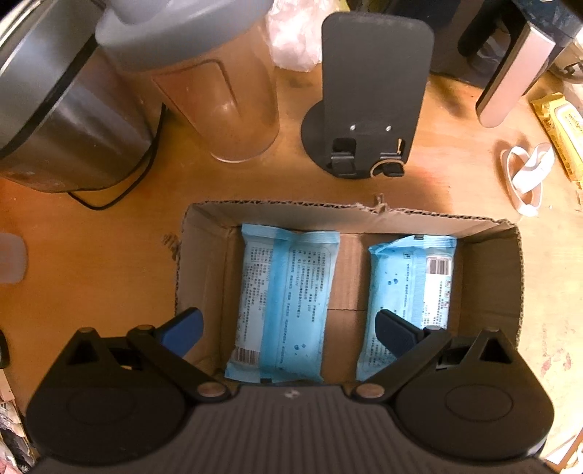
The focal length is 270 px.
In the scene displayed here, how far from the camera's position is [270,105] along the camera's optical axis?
0.585ft

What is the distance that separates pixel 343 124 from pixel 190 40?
11.2 cm

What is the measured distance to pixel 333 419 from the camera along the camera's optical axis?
0.047 m

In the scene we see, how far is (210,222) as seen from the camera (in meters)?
0.186

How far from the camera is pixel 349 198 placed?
0.748ft

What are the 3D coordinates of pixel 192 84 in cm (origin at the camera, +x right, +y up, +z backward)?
(-5.0, 8.2, -11.3)

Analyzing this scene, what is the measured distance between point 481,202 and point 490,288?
98 millimetres

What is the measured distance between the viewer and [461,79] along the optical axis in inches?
8.77

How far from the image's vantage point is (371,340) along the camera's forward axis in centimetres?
19.6

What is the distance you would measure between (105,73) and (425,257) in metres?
0.274

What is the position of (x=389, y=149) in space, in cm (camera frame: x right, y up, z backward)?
(7.2, 7.1, -18.0)

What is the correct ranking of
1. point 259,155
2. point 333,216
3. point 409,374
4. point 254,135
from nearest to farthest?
point 409,374
point 333,216
point 254,135
point 259,155

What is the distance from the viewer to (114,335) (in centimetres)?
22.5

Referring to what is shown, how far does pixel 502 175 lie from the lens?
0.730 feet

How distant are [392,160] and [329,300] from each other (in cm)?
12.0

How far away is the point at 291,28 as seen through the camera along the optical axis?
191 mm

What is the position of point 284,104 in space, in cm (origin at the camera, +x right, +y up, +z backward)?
(-0.7, 13.9, -24.0)

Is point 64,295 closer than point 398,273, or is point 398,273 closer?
point 398,273

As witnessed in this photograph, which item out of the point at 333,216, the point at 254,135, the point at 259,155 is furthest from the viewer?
the point at 259,155

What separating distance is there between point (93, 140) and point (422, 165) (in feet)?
0.942

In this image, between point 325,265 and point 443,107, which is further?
point 443,107

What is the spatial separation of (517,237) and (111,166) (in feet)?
1.066
